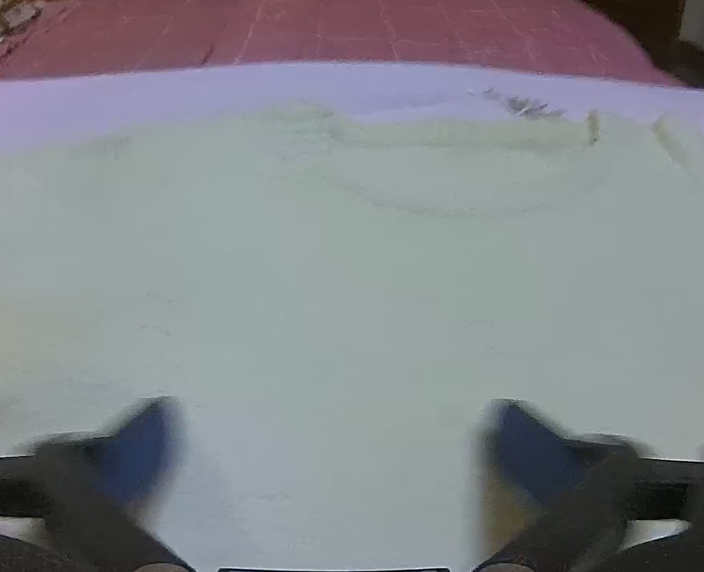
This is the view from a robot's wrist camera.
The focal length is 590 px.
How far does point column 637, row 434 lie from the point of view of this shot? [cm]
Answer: roughly 15 centimetres
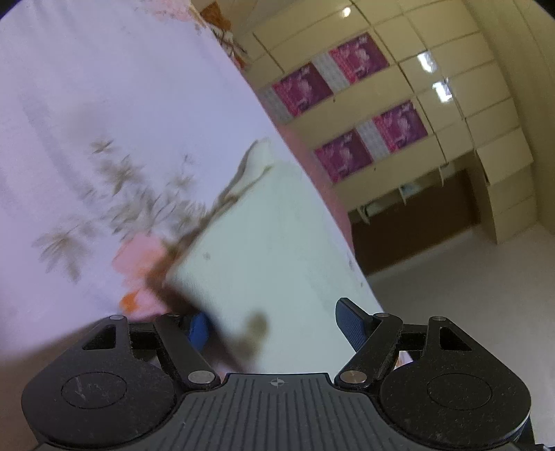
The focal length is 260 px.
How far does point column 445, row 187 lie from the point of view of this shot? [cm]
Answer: roughly 273 centimetres
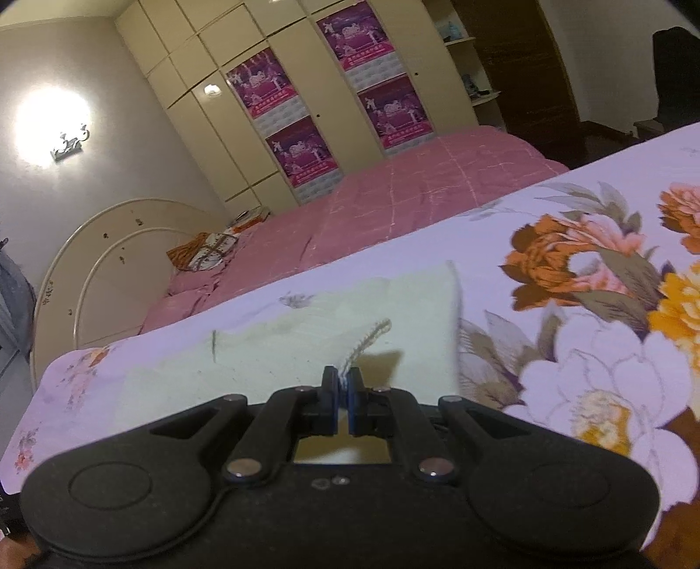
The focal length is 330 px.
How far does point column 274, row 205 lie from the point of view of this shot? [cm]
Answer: roughly 251 centimetres
